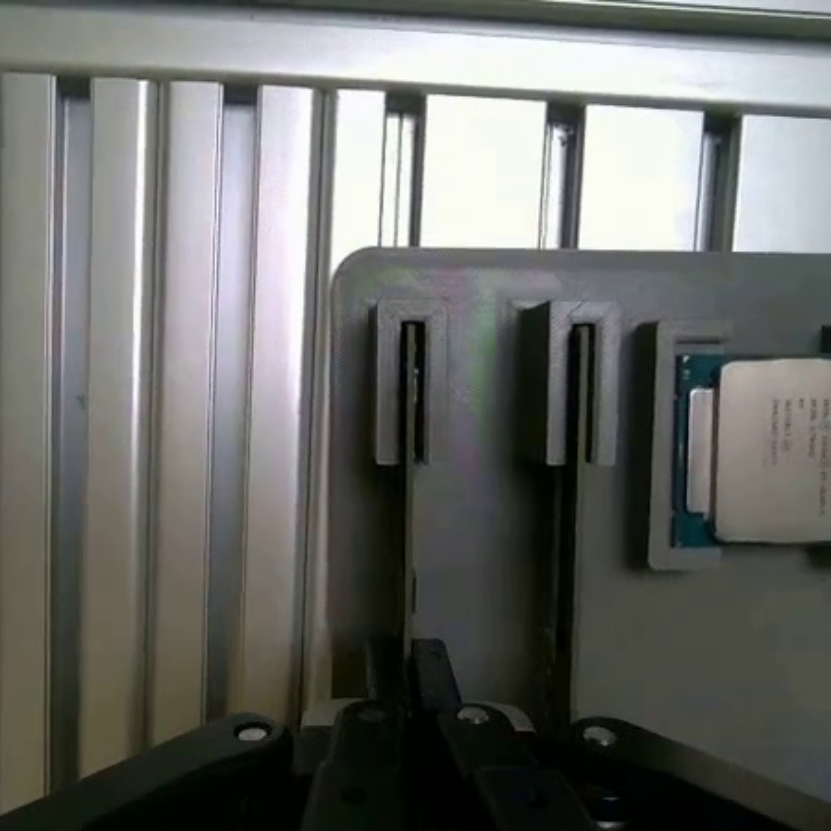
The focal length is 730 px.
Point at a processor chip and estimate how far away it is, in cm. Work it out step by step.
Position in the image: (798, 417)
Opposite edges: (795, 359), (795, 541)
Size in the image = 541 - 359 = 182 px
True size ≈ 4.1 cm
Distance from the camera = focal length · true size / size in the image = 730 · 4.1 / 182 = 16.4 cm
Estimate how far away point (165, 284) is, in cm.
17.8
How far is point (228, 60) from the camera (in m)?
0.17
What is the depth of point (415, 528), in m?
0.18
